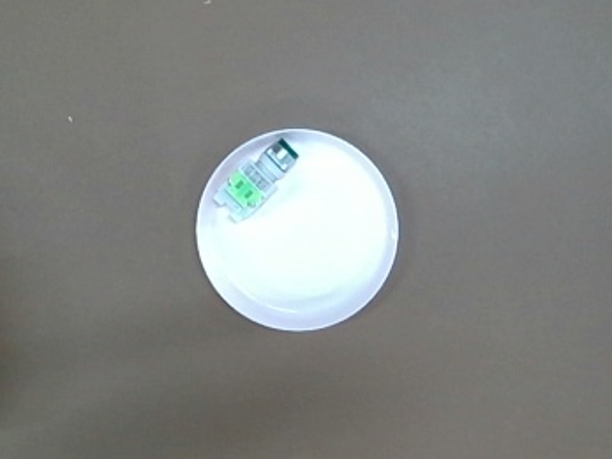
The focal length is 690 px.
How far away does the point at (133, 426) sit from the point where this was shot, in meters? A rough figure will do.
around 0.66 m
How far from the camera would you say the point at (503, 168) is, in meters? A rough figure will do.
around 0.63 m
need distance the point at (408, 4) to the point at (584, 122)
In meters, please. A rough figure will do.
around 0.20 m
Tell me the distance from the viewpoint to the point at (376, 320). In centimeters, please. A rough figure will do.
around 64 cm
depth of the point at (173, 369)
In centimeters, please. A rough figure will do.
around 66 cm
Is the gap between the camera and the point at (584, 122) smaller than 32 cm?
no
